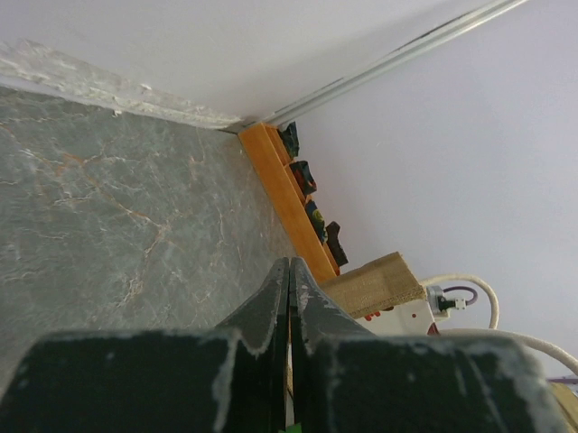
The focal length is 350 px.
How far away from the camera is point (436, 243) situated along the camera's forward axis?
0.898m

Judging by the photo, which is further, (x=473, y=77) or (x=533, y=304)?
(x=533, y=304)

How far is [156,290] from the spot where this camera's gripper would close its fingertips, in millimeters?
108

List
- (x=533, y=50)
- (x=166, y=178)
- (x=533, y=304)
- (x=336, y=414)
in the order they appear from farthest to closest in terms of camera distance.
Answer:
(x=533, y=304)
(x=533, y=50)
(x=166, y=178)
(x=336, y=414)

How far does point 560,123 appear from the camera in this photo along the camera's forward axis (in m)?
0.781

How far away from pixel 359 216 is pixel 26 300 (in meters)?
0.819

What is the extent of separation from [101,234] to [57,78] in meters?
0.089

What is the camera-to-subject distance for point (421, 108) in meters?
0.832

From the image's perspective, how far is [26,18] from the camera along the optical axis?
147 millimetres

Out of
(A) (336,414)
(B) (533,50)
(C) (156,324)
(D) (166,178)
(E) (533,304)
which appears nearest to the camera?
(A) (336,414)

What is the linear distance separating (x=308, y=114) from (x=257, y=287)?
1.908 ft

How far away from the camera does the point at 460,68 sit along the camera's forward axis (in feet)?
2.631

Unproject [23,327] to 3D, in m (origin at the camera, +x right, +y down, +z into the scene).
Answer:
(-0.101, 0.041, 0.129)

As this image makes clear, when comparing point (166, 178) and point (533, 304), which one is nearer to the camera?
point (166, 178)

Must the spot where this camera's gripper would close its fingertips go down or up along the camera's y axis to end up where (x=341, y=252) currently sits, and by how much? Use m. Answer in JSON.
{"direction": "down", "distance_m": 0.058}

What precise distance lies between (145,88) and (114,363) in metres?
0.265

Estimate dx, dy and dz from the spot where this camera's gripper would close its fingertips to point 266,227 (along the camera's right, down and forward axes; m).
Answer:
(-0.040, -0.001, 0.388)

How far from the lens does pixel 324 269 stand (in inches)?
26.15

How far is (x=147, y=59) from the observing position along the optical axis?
0.227 metres

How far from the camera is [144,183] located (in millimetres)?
254

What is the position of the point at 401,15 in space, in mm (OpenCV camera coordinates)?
(136, -254, 443)

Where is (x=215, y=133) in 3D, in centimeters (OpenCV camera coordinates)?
(-11.1, -11.6, 49.2)

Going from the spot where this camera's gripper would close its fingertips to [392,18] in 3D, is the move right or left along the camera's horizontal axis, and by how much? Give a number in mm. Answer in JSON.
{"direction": "right", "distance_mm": 124}

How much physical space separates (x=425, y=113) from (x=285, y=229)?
461 mm

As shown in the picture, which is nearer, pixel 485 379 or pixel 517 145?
pixel 485 379

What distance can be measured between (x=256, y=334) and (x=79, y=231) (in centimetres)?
14.5

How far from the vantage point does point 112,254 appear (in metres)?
0.191
